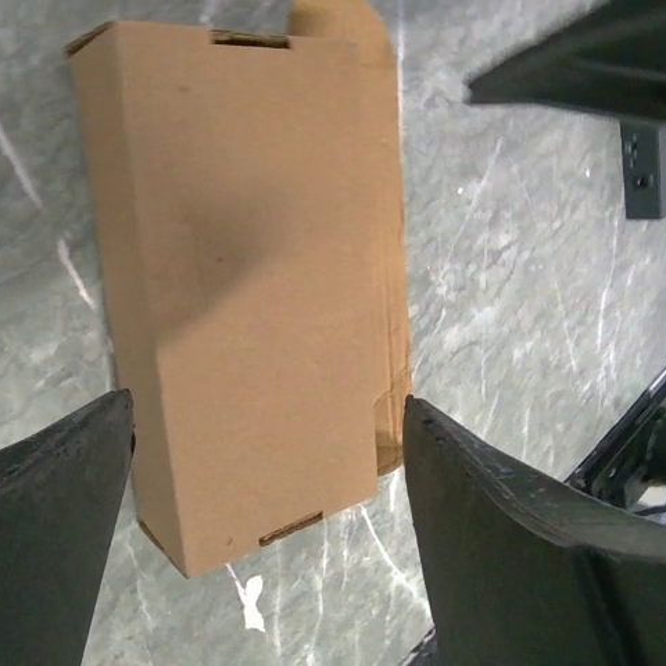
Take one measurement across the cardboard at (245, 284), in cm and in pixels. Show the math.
Actual size: about 10.3 cm
Edges: (106, 306), (374, 265)
Apparent size = sqrt((374 - 106)^2 + (306 - 265)^2) = 271 px
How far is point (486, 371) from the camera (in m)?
0.38
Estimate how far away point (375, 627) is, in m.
0.35
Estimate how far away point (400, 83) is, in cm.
29.8
